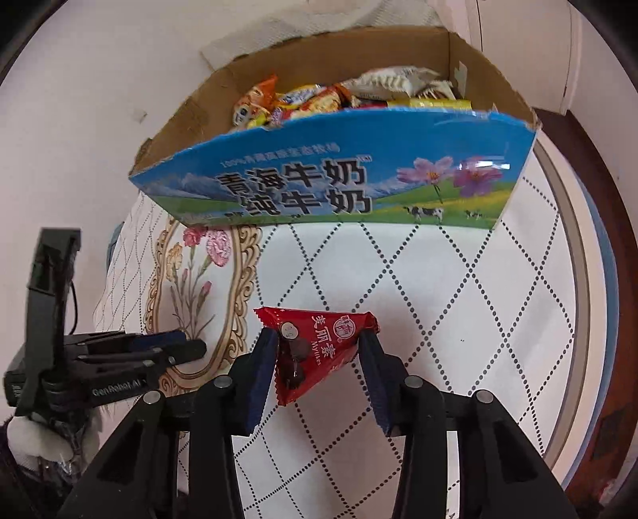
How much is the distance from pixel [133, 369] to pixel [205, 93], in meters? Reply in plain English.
Somewhere around 0.348 m.
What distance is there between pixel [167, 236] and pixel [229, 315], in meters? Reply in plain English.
It's about 0.182 m.
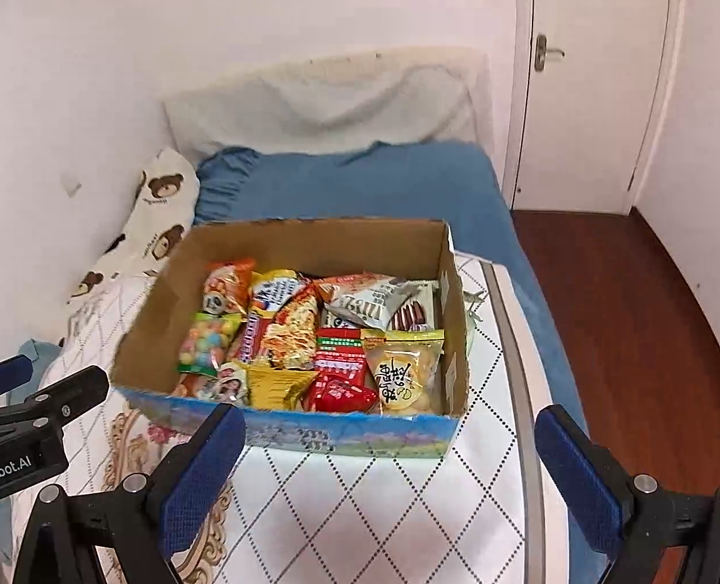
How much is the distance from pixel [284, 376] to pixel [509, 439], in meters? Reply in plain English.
Somewhere around 0.232 m.
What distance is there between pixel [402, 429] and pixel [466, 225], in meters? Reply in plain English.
It's about 0.937 m.
